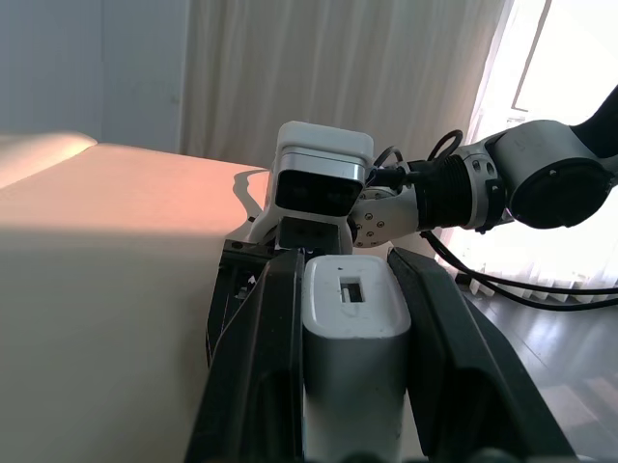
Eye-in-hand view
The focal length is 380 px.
i need the depth for the surface at (287, 223)
Round it.
=> around 20 centimetres
i need the depth for the surface at (414, 173)
Round it.
=> around 28 centimetres
i need the depth for the surface at (269, 308)
Round it.
=> around 7 centimetres
i need the depth for the surface at (280, 150)
Round it.
=> around 18 centimetres
